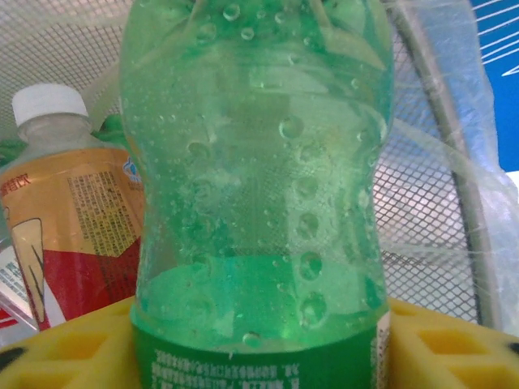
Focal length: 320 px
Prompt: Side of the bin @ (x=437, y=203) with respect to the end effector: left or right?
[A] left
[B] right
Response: B

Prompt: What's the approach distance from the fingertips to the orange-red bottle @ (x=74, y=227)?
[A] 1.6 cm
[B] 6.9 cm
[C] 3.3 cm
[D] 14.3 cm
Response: C

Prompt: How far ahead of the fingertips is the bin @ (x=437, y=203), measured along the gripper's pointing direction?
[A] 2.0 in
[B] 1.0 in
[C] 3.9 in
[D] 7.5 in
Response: A

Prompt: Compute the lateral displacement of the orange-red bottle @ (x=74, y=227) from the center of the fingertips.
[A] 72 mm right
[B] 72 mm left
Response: B

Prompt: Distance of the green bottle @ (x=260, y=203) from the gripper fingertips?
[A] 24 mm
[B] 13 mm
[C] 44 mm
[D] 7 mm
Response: C

